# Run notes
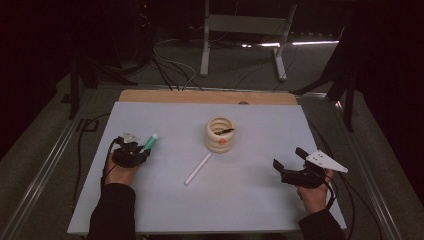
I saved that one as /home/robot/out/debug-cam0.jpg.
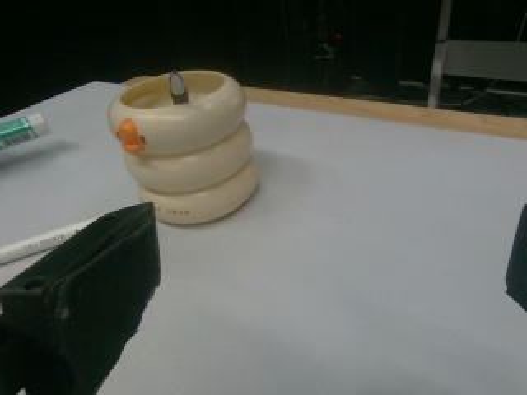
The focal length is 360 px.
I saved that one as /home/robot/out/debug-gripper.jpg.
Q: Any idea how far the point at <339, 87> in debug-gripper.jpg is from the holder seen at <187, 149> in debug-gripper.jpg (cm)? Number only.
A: 191.1
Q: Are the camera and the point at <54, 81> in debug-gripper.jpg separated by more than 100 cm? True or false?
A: False.
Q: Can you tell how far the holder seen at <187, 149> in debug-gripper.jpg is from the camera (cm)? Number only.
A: 25.2
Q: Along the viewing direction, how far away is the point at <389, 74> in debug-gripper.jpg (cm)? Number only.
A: 176.7
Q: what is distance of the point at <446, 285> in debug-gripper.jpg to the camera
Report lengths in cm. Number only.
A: 21.4
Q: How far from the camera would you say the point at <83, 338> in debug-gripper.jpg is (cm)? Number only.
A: 6.3
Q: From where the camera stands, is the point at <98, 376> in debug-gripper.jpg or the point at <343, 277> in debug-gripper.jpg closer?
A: point at <98, 376> in debug-gripper.jpg
